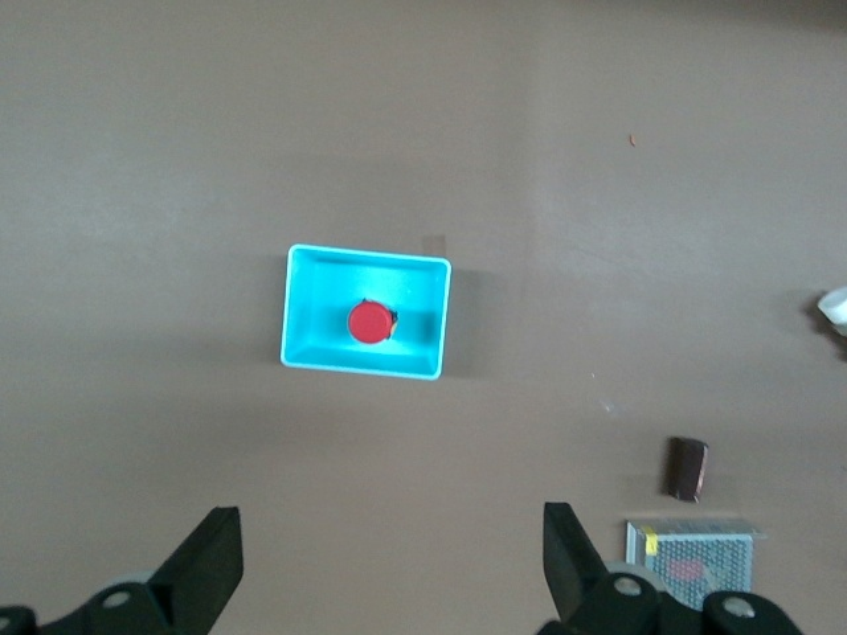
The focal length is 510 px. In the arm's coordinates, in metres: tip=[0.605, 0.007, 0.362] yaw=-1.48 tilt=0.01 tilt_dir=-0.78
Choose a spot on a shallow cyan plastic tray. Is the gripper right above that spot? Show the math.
Shallow cyan plastic tray: at (331, 278)
Spot straight below the gripper: (415, 355)
Gap right in the picture ~ -0.086 m
Gap up in the picture ~ 0.080 m
Picture right, in the arm's axes = (cos(yaw), sin(yaw)) = (cos(-1.48), sin(-1.48)) = (0.091, -0.996)
Picture up, in the arm's axes = (-sin(yaw), cos(yaw)) = (0.996, 0.091)
Move = gap right * picture right + gap up * picture up = -0.086 * (0.091, -0.996) + 0.080 * (0.996, 0.091) = (0.072, 0.093) m
Target = tip + move = (0.605, 0.007) + (0.072, 0.093) = (0.677, 0.100) m
Distance to move = sqrt(0.072**2 + 0.093**2) = 0.118 m
Lined up (within 0.02 m)? 0.118 >= 0.02, so no
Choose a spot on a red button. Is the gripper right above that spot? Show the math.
Red button: at (368, 323)
Spot straight below the gripper: (415, 355)
Gap right in the picture ~ -0.041 m
Gap up in the picture ~ 0.039 m
Picture right, in the arm's axes = (cos(yaw), sin(yaw)) = (cos(-1.48), sin(-1.48)) = (0.091, -0.996)
Picture up, in the arm's axes = (-sin(yaw), cos(yaw)) = (0.996, 0.091)
Move = gap right * picture right + gap up * picture up = -0.041 * (0.091, -0.996) + 0.039 * (0.996, 0.091) = (0.035, 0.044) m
Target = tip + move = (0.605, 0.007) + (0.035, 0.044) = (0.640, 0.051) m
Distance to move = sqrt(0.035**2 + 0.044**2) = 0.056 m
Lined up (within 0.02 m)? 0.056 >= 0.02, so no
